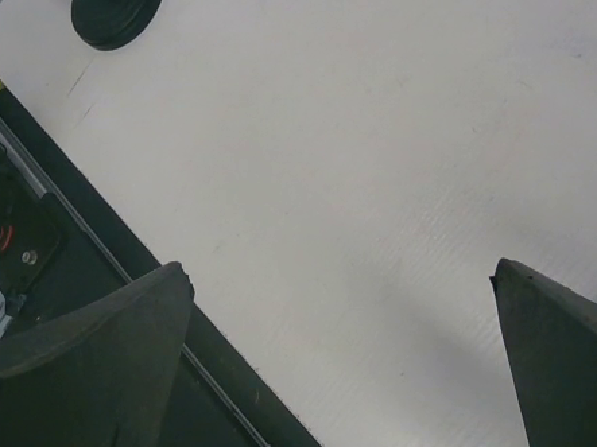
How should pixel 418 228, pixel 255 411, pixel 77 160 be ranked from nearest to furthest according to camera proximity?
pixel 418 228, pixel 255 411, pixel 77 160

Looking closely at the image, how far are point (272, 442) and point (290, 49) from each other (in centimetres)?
29.5

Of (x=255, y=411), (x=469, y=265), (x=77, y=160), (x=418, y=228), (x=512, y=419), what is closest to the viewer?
(x=512, y=419)

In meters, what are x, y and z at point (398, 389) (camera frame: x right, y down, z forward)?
(0.062, 0.103, 0.324)

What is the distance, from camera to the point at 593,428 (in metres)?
0.09

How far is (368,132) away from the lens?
37.2 cm

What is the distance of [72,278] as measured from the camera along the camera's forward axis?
0.48 m

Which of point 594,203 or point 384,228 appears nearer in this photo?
point 594,203

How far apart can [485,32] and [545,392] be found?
0.30 meters

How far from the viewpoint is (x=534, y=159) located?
12.27 inches

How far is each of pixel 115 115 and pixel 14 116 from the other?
160 mm

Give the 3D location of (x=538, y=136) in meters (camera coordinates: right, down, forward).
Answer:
(0.149, -0.054, 0.313)

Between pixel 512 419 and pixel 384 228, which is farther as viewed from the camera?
pixel 384 228

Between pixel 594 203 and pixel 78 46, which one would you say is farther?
pixel 78 46

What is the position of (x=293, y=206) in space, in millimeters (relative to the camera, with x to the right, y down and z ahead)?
(-3, -13, 390)

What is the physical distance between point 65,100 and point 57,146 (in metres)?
0.05

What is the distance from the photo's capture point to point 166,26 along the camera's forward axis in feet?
1.64

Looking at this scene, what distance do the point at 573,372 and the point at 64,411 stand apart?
0.294ft

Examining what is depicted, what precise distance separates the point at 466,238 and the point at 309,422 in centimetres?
15.8

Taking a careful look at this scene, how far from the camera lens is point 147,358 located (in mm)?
122

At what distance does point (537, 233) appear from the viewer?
30.2cm

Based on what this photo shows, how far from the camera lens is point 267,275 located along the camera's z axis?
15.28 inches

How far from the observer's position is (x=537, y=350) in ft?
0.37
